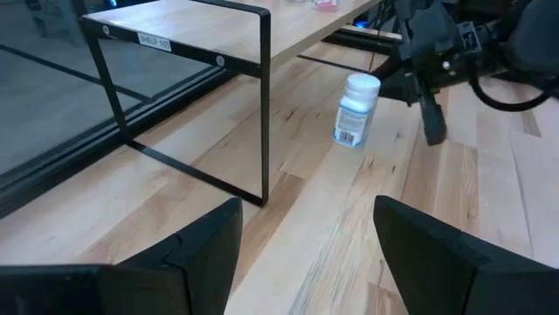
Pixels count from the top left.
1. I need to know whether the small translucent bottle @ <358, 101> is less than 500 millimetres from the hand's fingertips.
yes
